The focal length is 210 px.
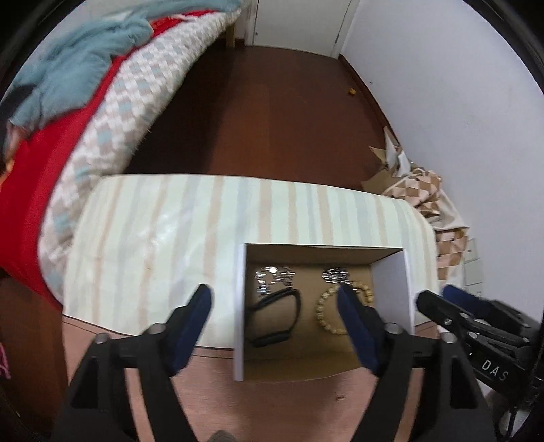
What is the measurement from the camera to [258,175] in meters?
0.82

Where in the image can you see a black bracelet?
(275, 316)

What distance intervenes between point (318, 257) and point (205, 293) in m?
0.15

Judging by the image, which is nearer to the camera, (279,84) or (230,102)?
(230,102)

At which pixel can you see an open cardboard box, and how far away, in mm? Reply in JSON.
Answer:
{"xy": [391, 275], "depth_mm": 216}

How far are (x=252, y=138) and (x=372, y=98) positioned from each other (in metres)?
0.99

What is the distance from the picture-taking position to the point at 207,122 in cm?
89.9

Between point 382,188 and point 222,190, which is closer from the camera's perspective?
point 222,190

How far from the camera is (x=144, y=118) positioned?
337 millimetres

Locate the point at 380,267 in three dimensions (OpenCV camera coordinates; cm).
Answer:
(13.5, 4.7, 23.8)

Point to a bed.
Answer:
[102,112]

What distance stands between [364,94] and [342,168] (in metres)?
0.89

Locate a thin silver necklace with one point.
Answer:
(273, 276)

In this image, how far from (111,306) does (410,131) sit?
132.2 cm

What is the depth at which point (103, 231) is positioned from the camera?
0.22 meters

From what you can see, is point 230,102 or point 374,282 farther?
point 230,102

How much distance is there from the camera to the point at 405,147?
92.6 centimetres

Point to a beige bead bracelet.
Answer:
(331,315)

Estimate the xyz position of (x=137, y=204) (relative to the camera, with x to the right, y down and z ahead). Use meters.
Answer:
(-0.188, -0.036, 0.243)

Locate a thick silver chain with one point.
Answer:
[335, 274]

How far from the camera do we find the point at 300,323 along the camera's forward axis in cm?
22.2

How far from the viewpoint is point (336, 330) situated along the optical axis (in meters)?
0.22

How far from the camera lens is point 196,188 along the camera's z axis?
266 millimetres
